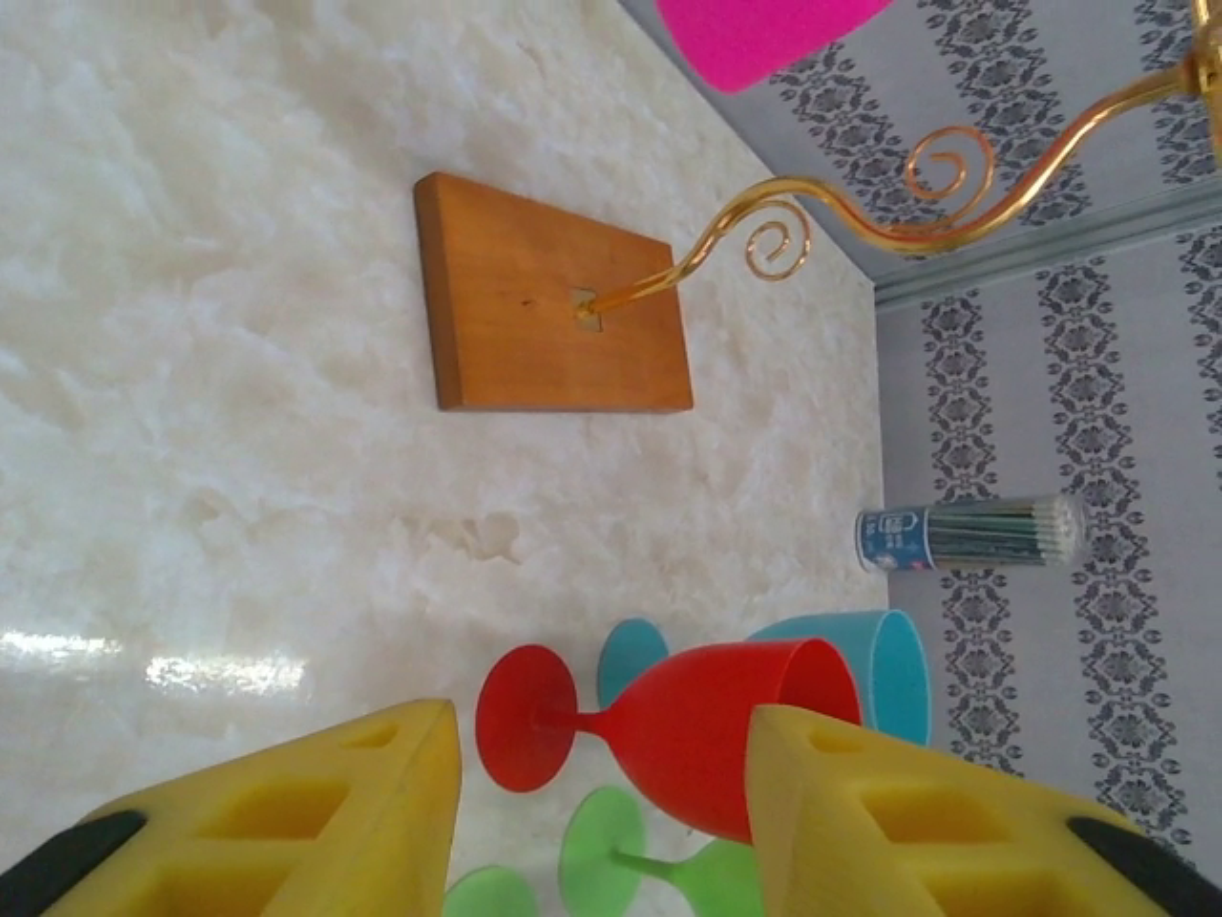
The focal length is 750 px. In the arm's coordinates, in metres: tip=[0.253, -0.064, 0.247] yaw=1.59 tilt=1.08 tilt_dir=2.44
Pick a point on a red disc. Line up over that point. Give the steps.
Red disc: pixel (527, 692)
Spot straight below the gripper: (28, 692)
Offset right in the image ≈ 0.222 m
Offset up in the image ≈ -0.003 m
Image right, in the arm's axes = (cos(yaw), sin(yaw)) = (cos(1.59), sin(1.59)) = (-0.019, 1.000)
Image up, in the arm's axes = (-sin(yaw), cos(yaw)) = (-1.000, -0.019)
Move = offset right × image right + offset up × image up = 0.222 × (-0.019, 1.000) + (-0.003) × (-1.000, -0.019) = (-0.001, 0.222) m
Target = tip + move = (0.253, -0.064) + (-0.001, 0.222) = (0.252, 0.158) m
Distance to move = √((-0.001)² + 0.222²) = 0.222 m
Lined up before moving (within 0.02 m)? 0.222 ≥ 0.02, so no
